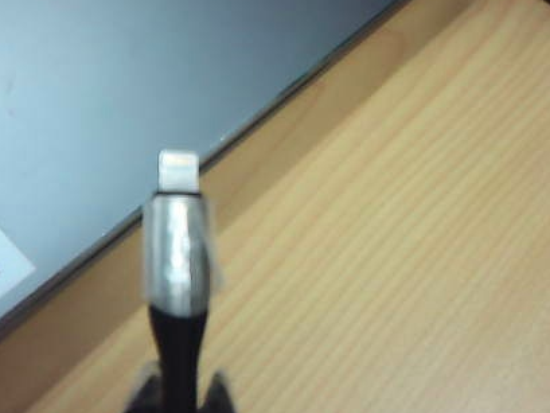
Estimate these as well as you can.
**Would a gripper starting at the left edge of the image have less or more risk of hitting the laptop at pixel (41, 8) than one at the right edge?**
More.

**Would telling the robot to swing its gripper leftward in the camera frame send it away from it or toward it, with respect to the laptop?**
Toward it.

